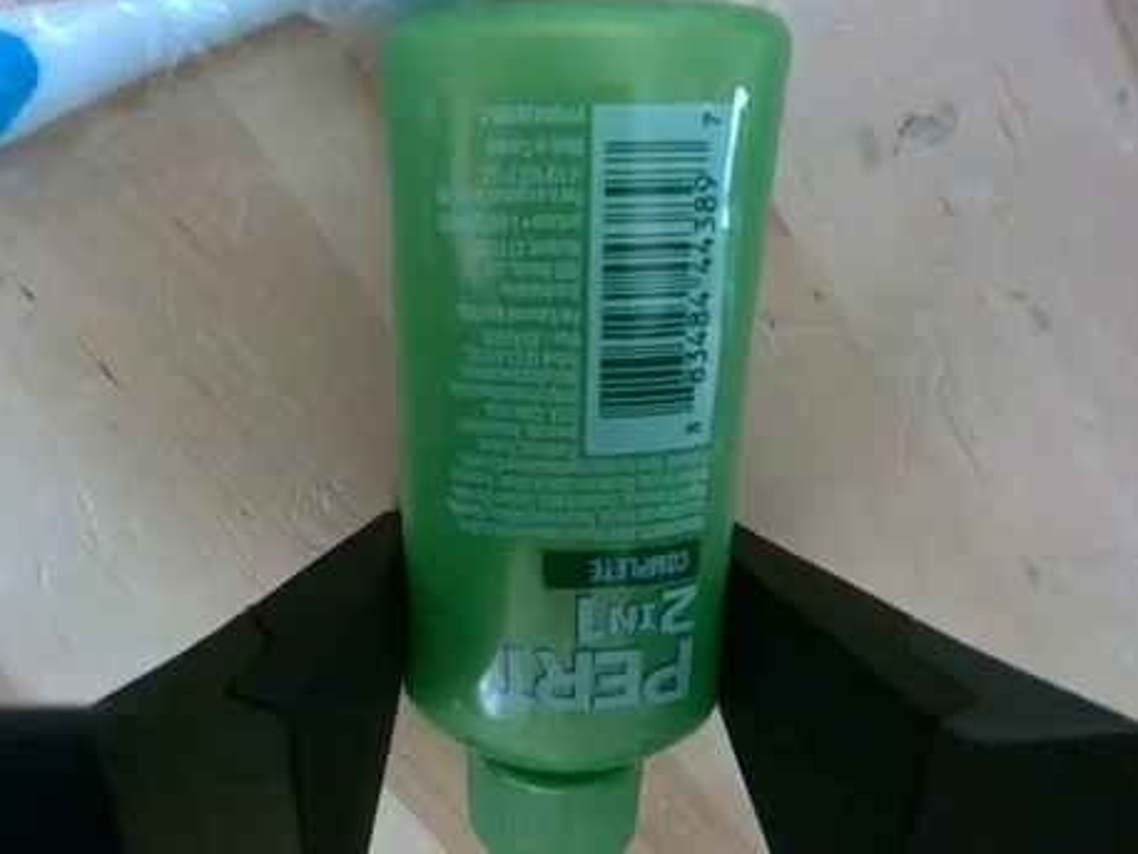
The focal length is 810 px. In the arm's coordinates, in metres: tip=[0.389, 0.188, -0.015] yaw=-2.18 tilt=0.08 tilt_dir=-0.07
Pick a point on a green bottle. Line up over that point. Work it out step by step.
Green bottle: pixel (581, 354)
Spot straight below the gripper: (555, 548)
Error right in the picture ≈ 0.000 m
Error up in the picture ≈ 0.033 m
Picture right, in the arm's axes = (cos(yaw), sin(yaw)) = (cos(-2.18), sin(-2.18)) = (-0.572, -0.820)
Picture up, in the arm's axes = (-sin(yaw), cos(yaw)) = (0.820, -0.572)
Move = error right × picture right + error up × picture up = 0.000 × (-0.572, -0.820) + 0.033 × (0.820, -0.572) = (0.027, -0.019) m
New position = tip + move = (0.389, 0.188) + (0.027, -0.019) = (0.416, 0.169) m
Distance to move = √(0.027² + (-0.019)²) = 0.033 m
Lined up before the move (within 0.02 m)? 0.033 ≥ 0.02, so no
